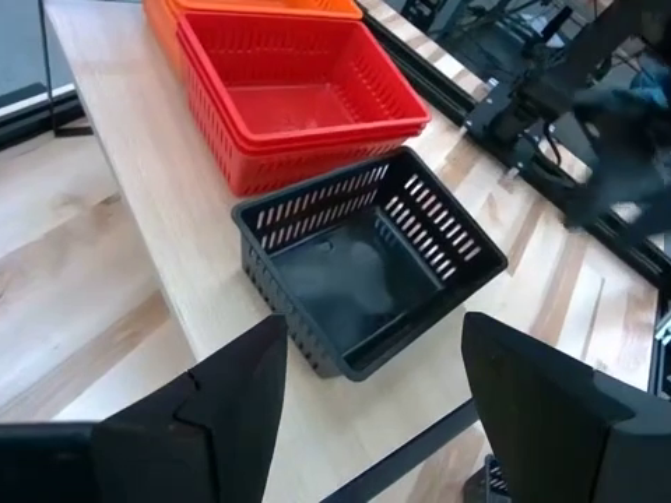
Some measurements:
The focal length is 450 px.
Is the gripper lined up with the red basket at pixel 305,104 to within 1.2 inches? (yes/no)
no
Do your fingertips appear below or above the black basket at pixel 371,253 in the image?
below
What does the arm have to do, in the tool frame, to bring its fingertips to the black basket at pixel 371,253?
0.017 metres to the right, then 0.057 metres down, then 0.219 metres forward
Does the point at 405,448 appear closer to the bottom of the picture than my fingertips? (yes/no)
yes
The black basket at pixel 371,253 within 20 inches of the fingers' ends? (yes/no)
yes
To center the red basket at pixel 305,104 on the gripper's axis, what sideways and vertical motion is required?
0.034 metres to the left, then 0.046 metres up
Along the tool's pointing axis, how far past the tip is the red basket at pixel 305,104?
approx. 0.301 metres
